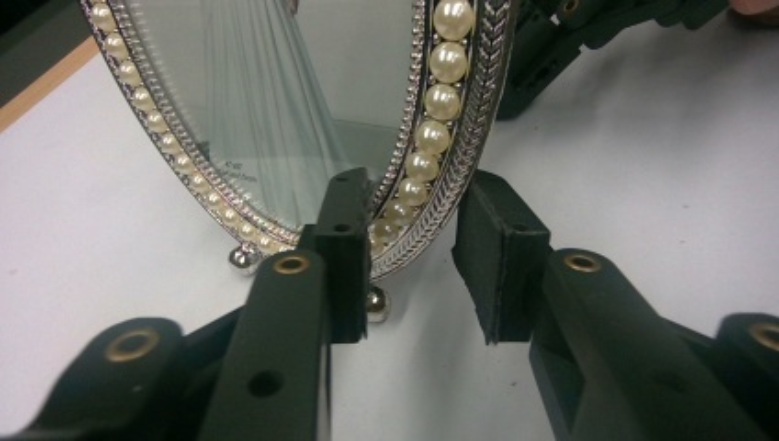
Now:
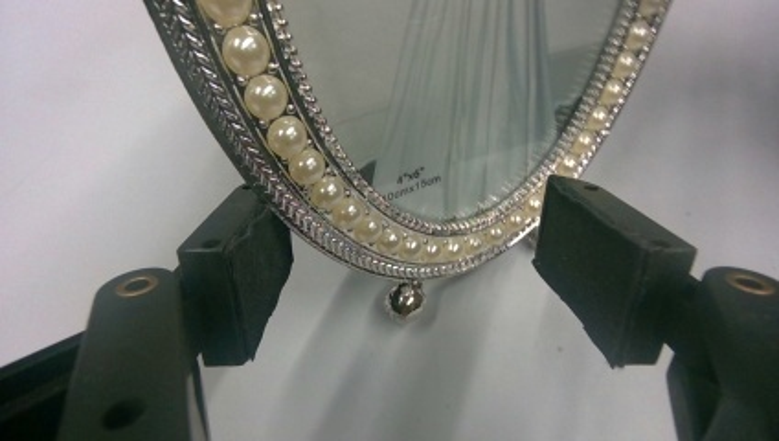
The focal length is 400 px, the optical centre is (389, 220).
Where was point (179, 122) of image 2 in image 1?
[183, 200]
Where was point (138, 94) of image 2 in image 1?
[156, 182]
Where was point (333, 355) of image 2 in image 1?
hidden
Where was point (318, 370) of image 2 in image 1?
hidden
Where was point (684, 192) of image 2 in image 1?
[683, 174]
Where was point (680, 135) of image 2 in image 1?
[682, 106]
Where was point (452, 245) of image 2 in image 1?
moved
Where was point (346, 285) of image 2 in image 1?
hidden
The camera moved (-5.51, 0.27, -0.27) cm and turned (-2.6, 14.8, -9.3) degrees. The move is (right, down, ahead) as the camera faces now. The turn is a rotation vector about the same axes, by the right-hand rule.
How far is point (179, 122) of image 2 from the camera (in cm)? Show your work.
Same point in image 1: (183, 200)
Lens distortion: small
With the camera's turn undone = (183, 200) rotated by (2.6, -14.8, 9.3) degrees = (36, 127)
Shift in x = 36 − 179 = -143 px
Pixels from centre = 36 − 389 = -353 px
Depth = (focal length × move right − pixels from centre × move ahead) ÷ shift = (400 × (-5.51) − (-353) × (-0.27)) ÷ (-143) = (-2204 − 95.31) ÷ (-143) = -2299.31 ÷ (-143) = 16.1 cm
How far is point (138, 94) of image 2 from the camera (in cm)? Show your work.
Same point in image 1: (156, 182)
Lens distortion: small
With the camera's turn undone = (156, 182) rotated by (2.6, -14.8, 9.3) degrees = (0, 98)
Shift in x = 0 − 138 = -138 px
Pixels from centre = 0 − 389 = -389 px
Depth = (focal length × move right − pixels from centre × move ahead) ÷ shift = (400 × (-5.51) − (-389) × (-0.27)) ÷ (-138) = (-2204 − 105.03) ÷ (-138) = -2309.03 ÷ (-138) = 16.7 cm
